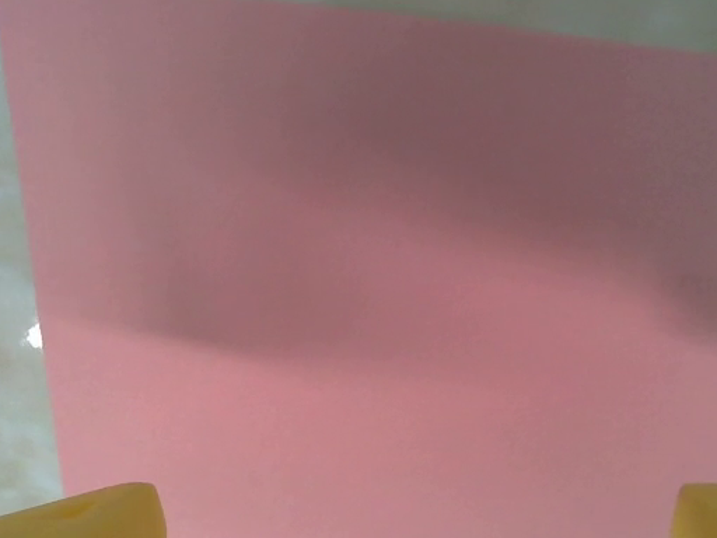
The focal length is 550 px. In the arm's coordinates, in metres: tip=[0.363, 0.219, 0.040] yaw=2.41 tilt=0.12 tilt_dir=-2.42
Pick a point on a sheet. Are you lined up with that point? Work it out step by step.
Sheet: pixel (430, 311)
Spot straight below the gripper: (416, 414)
Offset right in the picture ≈ 0.003 m
Offset up in the picture ≈ 0.024 m
Picture right, in the arm's axes = (cos(yaw), sin(yaw)) = (cos(2.41), sin(2.41)) = (-0.744, 0.668)
Picture up, in the arm's axes = (-sin(yaw), cos(yaw)) = (-0.668, -0.744)
Move = offset right × picture right + offset up × picture up = 0.003 × (-0.744, 0.668) + 0.024 × (-0.668, -0.744) = (-0.018, -0.016) m
Goal = tip + move = (0.363, 0.219) + (-0.018, -0.016) = (0.345, 0.203) m
Distance to move = √((-0.018)² + (-0.016)²) = 0.024 m
Lined up (within 0.02 m)? 0.024 ≥ 0.02, so no
